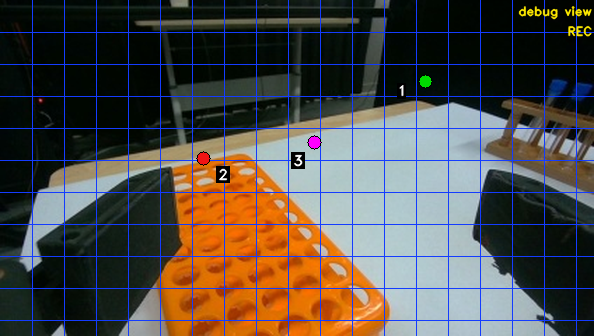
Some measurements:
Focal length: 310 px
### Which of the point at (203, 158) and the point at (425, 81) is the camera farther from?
The farther one is the point at (425, 81).

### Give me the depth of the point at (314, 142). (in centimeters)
About 50.9 cm.

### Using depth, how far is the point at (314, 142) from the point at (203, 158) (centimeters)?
18.0 cm or so.

